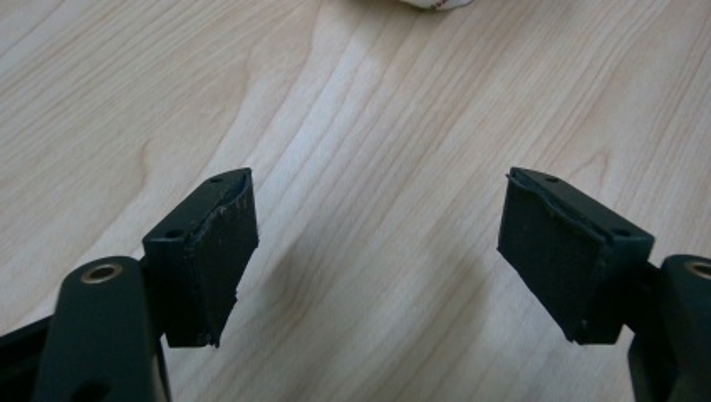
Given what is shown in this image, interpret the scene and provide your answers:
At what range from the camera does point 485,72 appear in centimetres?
14.4

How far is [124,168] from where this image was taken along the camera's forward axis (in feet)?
0.414

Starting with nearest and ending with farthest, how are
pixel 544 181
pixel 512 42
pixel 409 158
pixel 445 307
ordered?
pixel 544 181, pixel 445 307, pixel 409 158, pixel 512 42

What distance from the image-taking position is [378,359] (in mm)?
102

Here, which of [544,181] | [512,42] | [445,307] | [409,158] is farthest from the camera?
[512,42]

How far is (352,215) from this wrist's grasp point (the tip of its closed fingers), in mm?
16

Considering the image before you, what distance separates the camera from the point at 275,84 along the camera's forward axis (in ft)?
0.463

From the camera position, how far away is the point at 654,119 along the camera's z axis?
13.5cm

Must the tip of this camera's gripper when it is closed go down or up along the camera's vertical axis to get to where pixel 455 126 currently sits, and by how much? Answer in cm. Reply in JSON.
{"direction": "up", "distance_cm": 2.3}

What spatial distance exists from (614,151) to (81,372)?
15.8 centimetres

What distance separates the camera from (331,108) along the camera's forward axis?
13.7 cm

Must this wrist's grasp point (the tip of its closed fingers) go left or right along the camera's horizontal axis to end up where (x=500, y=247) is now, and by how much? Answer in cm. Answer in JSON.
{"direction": "right", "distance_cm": 4.0}

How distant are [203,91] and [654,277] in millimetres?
147

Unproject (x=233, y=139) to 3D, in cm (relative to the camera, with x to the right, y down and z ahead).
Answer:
(-4.4, -2.2, 13.1)

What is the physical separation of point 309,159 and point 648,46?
14.8 centimetres

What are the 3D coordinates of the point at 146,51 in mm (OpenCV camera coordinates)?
(-86, -62, 148)

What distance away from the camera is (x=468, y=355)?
10.3 cm

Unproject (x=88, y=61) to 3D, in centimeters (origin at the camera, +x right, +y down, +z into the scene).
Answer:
(-10.8, -5.7, 14.6)

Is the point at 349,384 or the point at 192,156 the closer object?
the point at 349,384

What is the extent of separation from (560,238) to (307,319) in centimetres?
7.0

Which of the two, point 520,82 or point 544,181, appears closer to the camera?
point 544,181

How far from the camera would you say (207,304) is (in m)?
0.072

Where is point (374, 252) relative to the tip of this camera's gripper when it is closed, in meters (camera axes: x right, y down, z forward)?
(0.001, 0.021, 0.007)

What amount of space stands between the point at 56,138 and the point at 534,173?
0.524ft

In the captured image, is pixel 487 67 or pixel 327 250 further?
pixel 487 67

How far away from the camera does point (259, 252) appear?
0.376 ft
